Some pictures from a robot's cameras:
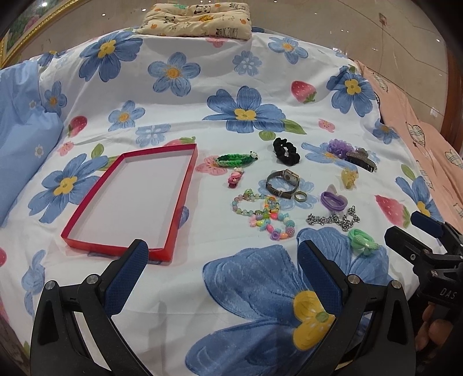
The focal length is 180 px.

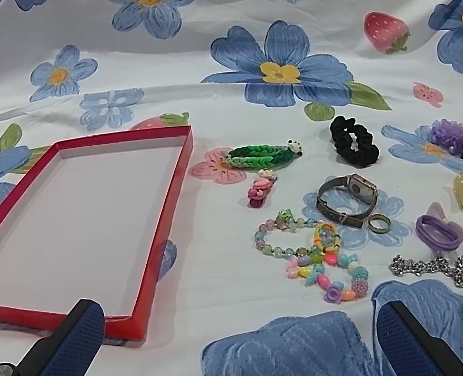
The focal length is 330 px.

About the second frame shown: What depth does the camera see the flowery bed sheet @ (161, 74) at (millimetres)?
About 566 mm
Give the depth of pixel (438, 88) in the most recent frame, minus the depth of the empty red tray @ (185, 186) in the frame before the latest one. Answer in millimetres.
283 mm
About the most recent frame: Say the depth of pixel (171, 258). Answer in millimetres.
About 265 mm
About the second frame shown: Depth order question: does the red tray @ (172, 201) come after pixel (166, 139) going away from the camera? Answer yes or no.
No
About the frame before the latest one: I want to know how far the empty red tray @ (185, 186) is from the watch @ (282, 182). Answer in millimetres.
About 178 mm
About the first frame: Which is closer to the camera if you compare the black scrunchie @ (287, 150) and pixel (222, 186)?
Pixel (222, 186)
